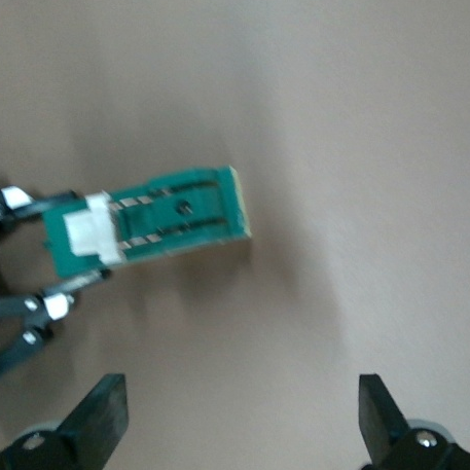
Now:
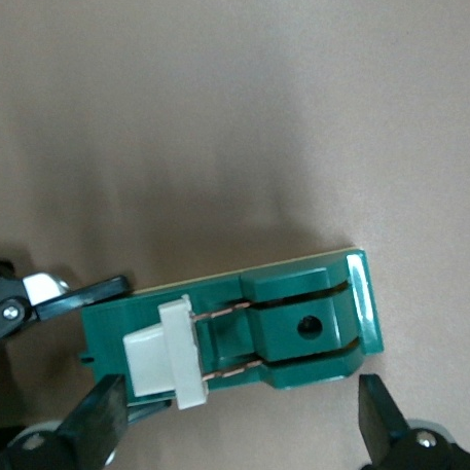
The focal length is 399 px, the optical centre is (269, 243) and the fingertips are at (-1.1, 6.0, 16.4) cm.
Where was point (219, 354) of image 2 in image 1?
[132, 234]
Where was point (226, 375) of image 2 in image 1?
[135, 245]
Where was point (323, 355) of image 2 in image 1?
[192, 225]
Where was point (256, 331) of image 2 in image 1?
[153, 216]
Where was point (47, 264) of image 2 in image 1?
[20, 185]
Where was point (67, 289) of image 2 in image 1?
[33, 199]
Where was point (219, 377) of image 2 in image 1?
[132, 247]
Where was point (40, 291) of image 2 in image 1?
[14, 199]
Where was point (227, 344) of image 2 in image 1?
[137, 226]
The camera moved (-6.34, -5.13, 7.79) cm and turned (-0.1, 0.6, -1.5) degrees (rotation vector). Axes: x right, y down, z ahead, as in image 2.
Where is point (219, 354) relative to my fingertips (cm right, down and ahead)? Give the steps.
In image 1: (132, 234)
Lens distortion: small
Without the rotation = (132, 234) rotated by (0.1, -0.6, 1.5) degrees = (128, 230)
Disparity in y = 230 − 354 = -124 px
Pixels from centre = 230 − 243 = -13 px
Depth = (focal length × move down − pixels from centre × move ahead) ÷ disparity = (399 × (-5.13) − (-13) × 7.79) ÷ (-124) = (-2046.87 − (-101.27)) ÷ (-124) = -1945.6 ÷ (-124) = 15.7 cm
Right of the camera = (x − centre x) × depth ÷ focal length = (219 − 269) × 15.7 ÷ 399 = -2.0 cm
Down from the camera = (y − centre y) × depth ÷ focal length = (354 − 243) × 15.7 ÷ 399 = 4.4 cm
From the fingertips = (right, down, depth) − fingertips = (-2.0, 4.4, 15.7) − (-1.1, 6.0, 16.4) = (-0.9, -1.6, -0.7) cm
Would closing now pinch that exact spot? maybe
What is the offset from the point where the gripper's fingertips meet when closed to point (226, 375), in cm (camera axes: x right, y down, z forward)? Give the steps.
In image 1: (135, 245)
Lens distortion: small
Without the rotation = (135, 245) rotated by (0.1, -0.6, 1.5) degrees = (130, 241)
Disparity in y = 241 − 375 = -134 px
Pixels from centre = 241 − 243 = -2 px
Depth = (focal length × move down − pixels from centre × move ahead) ÷ disparity = (399 × (-5.13) − (-2) × 7.79) ÷ (-134) = (-2046.87 − (-15.58)) ÷ (-134) = -2031.29 ÷ (-134) = 15.2 cm
Right of the camera = (x − centre x) × depth ÷ focal length = (226 − 269) × 15.2 ÷ 399 = -1.6 cm
Down from the camera = (y − centre y) × depth ÷ focal length = (375 − 243) × 15.2 ÷ 399 = 5.0 cm
From the fingertips = (right, down, depth) − fingertips = (-1.6, 5.0, 15.2) − (-1.1, 6.0, 16.4) = (-0.5, -1.0, -1.2) cm
Would closing now pinch that exact spot? maybe
